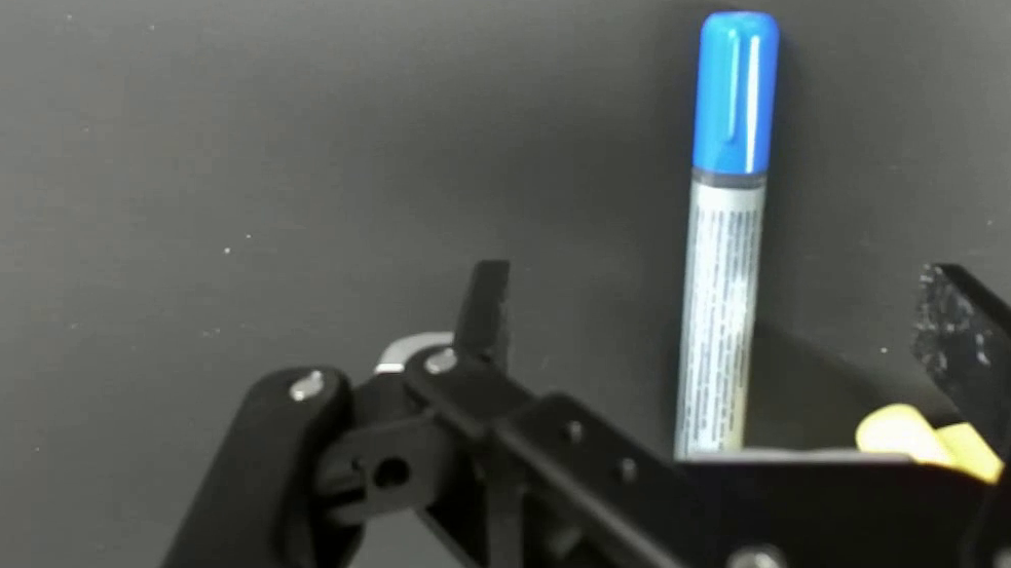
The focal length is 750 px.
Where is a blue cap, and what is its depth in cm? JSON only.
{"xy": [740, 32], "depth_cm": 17.1}
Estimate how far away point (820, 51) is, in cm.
18.4
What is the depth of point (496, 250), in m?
0.20
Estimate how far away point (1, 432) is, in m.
0.23
